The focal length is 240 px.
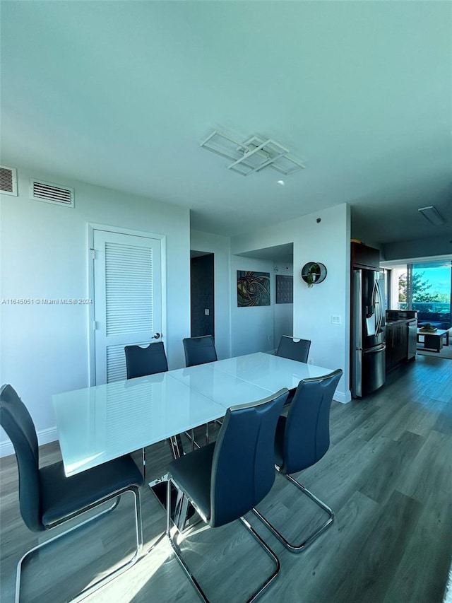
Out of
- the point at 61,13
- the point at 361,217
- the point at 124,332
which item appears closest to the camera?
the point at 61,13

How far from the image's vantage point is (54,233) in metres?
2.50

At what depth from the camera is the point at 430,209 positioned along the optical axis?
346cm

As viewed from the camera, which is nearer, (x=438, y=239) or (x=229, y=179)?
(x=229, y=179)

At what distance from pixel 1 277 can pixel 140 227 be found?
1486mm

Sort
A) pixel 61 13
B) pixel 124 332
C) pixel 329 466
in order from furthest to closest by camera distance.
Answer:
pixel 124 332 > pixel 329 466 > pixel 61 13

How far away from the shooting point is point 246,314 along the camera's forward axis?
17.7 ft

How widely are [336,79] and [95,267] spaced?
8.73 ft

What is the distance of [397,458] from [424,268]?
7.65 m

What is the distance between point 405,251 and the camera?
5.96m

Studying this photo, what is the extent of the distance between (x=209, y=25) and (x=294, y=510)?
279 cm

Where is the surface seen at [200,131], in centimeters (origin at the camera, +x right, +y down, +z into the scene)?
(-19, -127, 180)

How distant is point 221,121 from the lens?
1.71m

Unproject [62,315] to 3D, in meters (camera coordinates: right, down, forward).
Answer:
(-1.73, 0.15, 2.56)

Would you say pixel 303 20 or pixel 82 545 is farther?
pixel 82 545

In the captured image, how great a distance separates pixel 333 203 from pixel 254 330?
311 centimetres

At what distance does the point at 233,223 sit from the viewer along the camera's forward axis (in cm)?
420

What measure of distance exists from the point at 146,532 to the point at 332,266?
3.37 metres

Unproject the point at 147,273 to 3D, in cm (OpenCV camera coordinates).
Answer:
(-102, -36, 313)

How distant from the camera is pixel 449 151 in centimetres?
205

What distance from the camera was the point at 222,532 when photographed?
1.50 m

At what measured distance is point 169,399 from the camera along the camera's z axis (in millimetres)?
1642

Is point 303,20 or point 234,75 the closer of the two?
point 303,20
